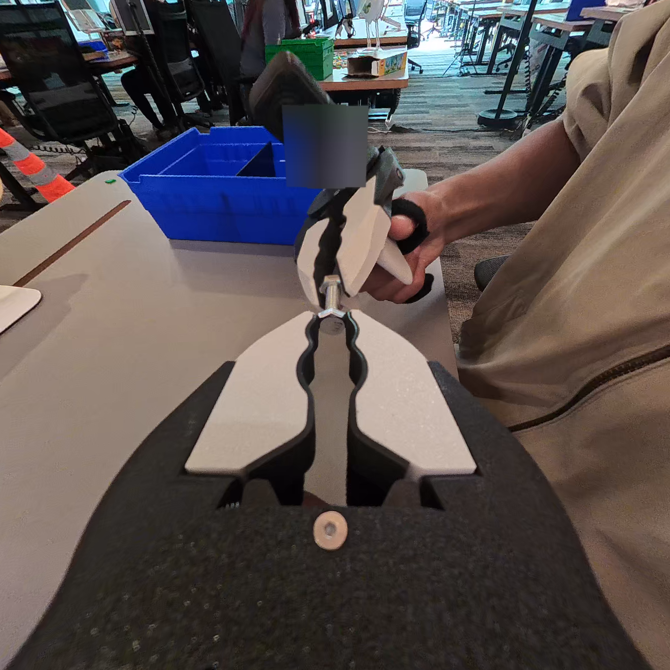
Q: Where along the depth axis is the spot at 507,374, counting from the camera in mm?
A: ~276 millimetres
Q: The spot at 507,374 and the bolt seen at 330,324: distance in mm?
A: ~226 millimetres
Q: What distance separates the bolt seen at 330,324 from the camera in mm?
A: ~136 millimetres
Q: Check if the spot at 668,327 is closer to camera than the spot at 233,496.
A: no
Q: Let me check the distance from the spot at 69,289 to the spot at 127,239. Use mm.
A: ~126 millimetres
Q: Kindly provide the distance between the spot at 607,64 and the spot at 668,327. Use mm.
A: ~281 millimetres
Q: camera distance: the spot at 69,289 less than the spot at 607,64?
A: no
